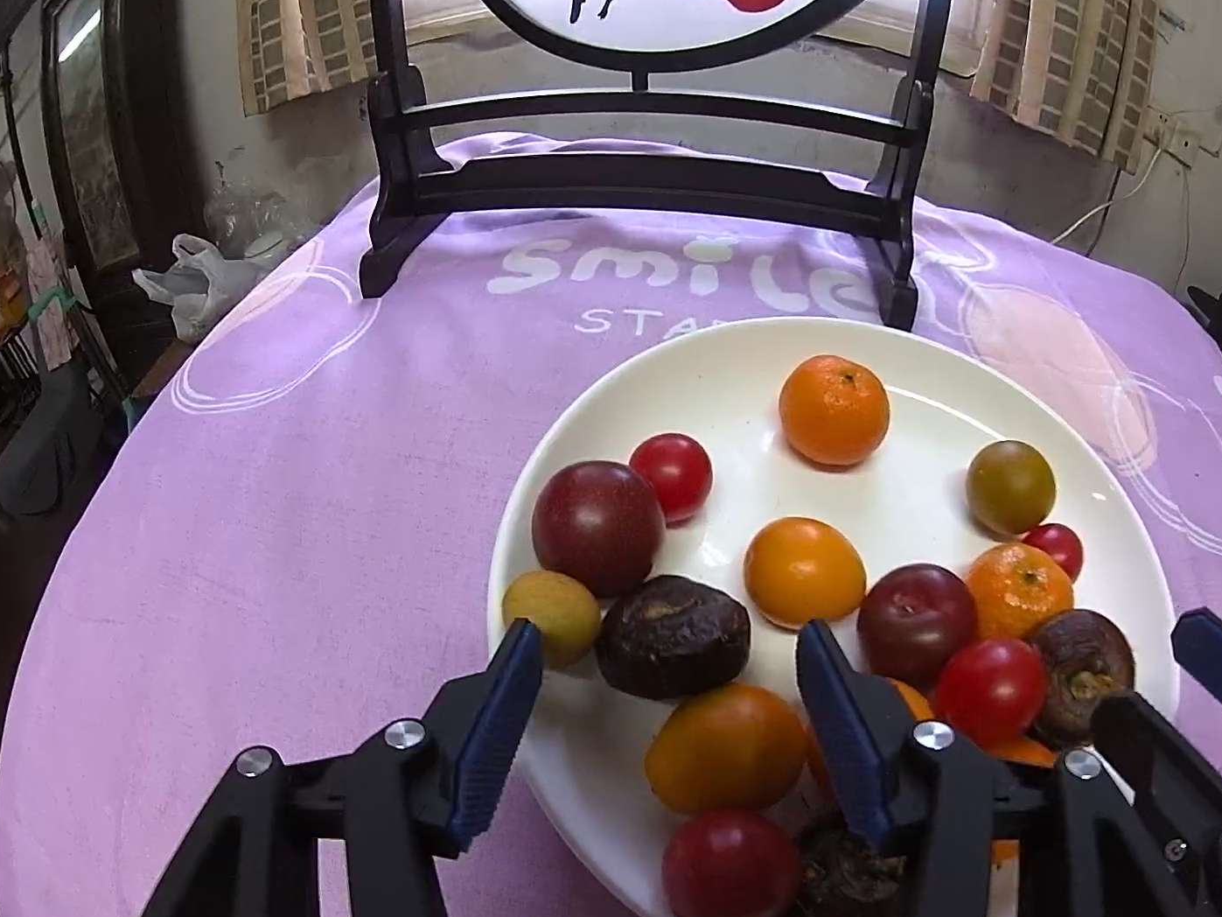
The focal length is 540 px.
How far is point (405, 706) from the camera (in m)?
0.152
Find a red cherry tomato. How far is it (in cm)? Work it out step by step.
Location: (672, 475)
Edges: (653, 436), (700, 509)
Span in pixels = √((700 − 653)² + (509 − 436)²) = 87 px
Physical span ≈ 3.0 cm
Depth = focal length × physical span / span in pixels = 540 × 3.0 / 87 = 18.6 cm
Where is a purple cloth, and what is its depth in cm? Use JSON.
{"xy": [282, 491], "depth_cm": 19.6}
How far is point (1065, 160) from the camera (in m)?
0.643
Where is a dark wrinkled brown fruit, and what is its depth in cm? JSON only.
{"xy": [673, 637], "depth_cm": 13.3}
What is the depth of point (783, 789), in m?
0.120
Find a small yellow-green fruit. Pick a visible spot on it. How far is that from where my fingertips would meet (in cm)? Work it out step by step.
Where the fingertips would meet: at (667, 637), depth ≈ 13.1 cm
Small yellow-green fruit: at (549, 613), depth ≈ 13.3 cm
Forward = object depth − fingertip depth = 13.3 − 13.1 = 0.2 cm
Right of the fingertips ≈ -3.0 cm
Down from the fingertips ≈ -0.5 cm
Total distance = √(forward² + right² + down²) = √(0.2² + (-3.0)² + (-0.5)²) = 3.0 cm
